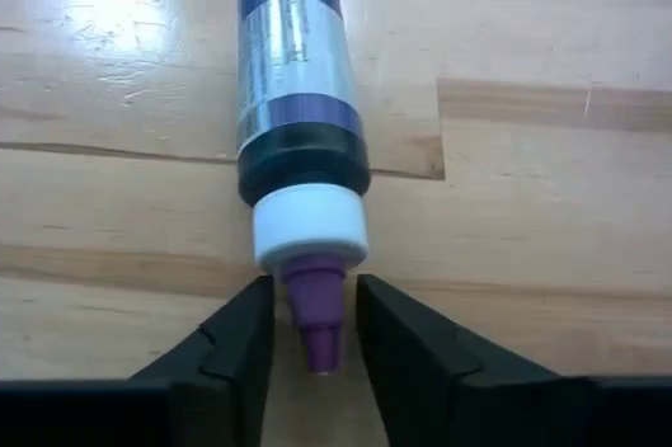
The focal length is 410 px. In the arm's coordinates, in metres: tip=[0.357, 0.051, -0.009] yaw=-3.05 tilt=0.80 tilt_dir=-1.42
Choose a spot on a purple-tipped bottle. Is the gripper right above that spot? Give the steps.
Purple-tipped bottle: at (297, 140)
Going straight down, the gripper lands at: (327, 298)
Gap right in the picture ≈ -0.006 m
Gap up in the picture ≈ 0.029 m
Picture right, in the arm's axes = (cos(yaw), sin(yaw)) = (cos(-3.05), sin(-3.05)) = (-0.996, -0.091)
Picture up, in the arm's axes = (-sin(yaw), cos(yaw)) = (0.091, -0.996)
Move = gap right × picture right + gap up × picture up = -0.006 × (-0.996, -0.091) + 0.029 × (0.091, -0.996) = (0.009, -0.028) m
New position = tip + move = (0.357, 0.051) + (0.009, -0.028) = (0.366, 0.023) m
Length of the move = √(0.009² + (-0.028)²) = 0.029 m
Lined up (within 0.02 m)? 0.029 ≥ 0.02, so no
